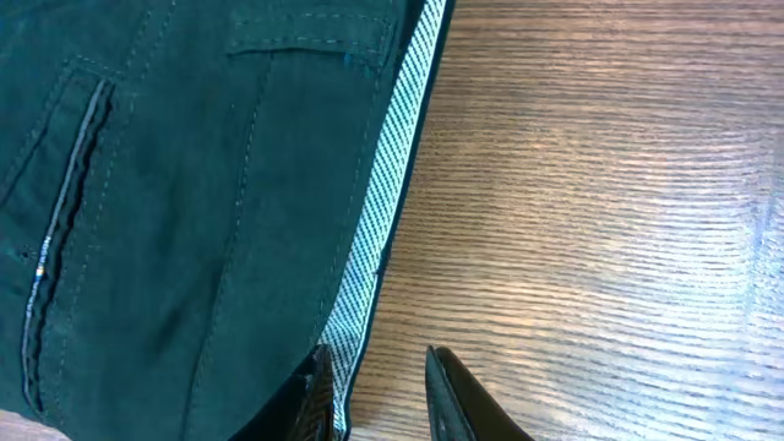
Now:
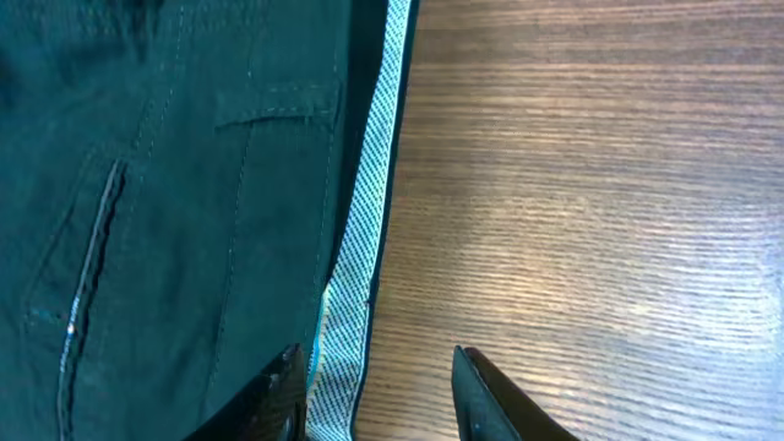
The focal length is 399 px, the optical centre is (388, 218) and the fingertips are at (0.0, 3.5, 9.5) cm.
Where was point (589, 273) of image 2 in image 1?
[563, 209]
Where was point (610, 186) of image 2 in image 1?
[586, 115]
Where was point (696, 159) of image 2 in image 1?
[676, 84]
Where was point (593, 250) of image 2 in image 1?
[567, 184]
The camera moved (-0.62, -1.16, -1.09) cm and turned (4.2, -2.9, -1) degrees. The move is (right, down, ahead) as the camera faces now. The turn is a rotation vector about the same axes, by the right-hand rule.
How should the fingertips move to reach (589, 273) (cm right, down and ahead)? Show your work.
Match in image 1: (563, 209)
Lens distortion: small
Corrected for the turn = (563, 209) rotated by (-4.2, 2.9, 1) degrees = (588, 242)
Disparity in y = 242 − 273 = -31 px
Pixels from centre = 242 − 218 = 24 px
Depth = (focal length × move down − pixels from centre × move ahead) ÷ disparity = (399 × (-1.16) − 24 × (-1.09)) ÷ (-31) = (-462.84 − (-26.16)) ÷ (-31) = -436.68 ÷ (-31) = 14.1 cm
Right of the camera = (x − centre x) × depth ÷ focal length = (589 − 388) × 14.1 ÷ 399 = 7.1 cm
Down from the camera = (y − centre y) × depth ÷ focal length = (273 − 218) × 14.1 ÷ 399 = 1.9 cm
From the fingertips = (right, down, depth) − fingertips = (7.1, 1.9, 14.1) − (0.0, 3.5, 9.5) = (7.1, -1.6, 4.6) cm
Would closing now pinch that exact spot? no
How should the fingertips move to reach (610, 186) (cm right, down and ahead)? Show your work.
Match in image 1: (586, 115)
Lens distortion: small
Corrected for the turn = (586, 115) rotated by (-4.2, 2.9, 1) degrees = (610, 147)
Disparity in y = 147 − 186 = -39 px
Pixels from centre = 147 − 218 = -71 px
Depth = (focal length × move down − pixels from centre × move ahead) ÷ disparity = (399 × (-1.16) − (-71) × (-1.09)) ÷ (-39) = (-462.84 − 77.39) ÷ (-39) = -540.23 ÷ (-39) = 13.9 cm
Right of the camera = (x − centre x) × depth ÷ focal length = (610 − 388) × 13.9 ÷ 399 = 7.7 cm
Down from the camera = (y − centre y) × depth ÷ focal length = (186 − 218) × 13.9 ÷ 399 = -1.1 cm
From the fingertips = (right, down, depth) − fingertips = (7.7, -1.1, 13.9) − (0.0, 3.5, 9.5) = (7.7, -4.6, 4.4) cm
Would closing now pinch that exact spot? no
